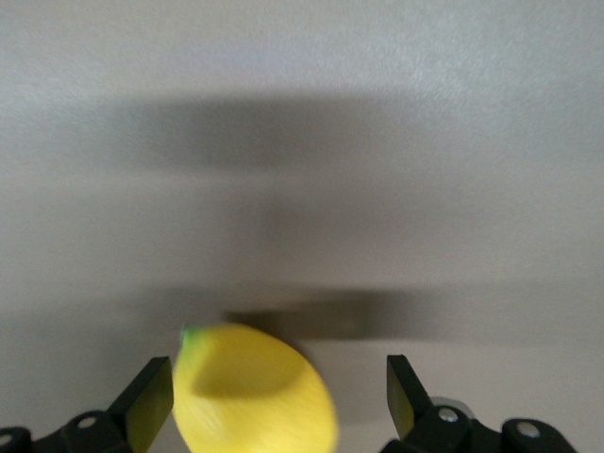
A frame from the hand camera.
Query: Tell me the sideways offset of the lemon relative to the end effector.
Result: left 1.0 cm
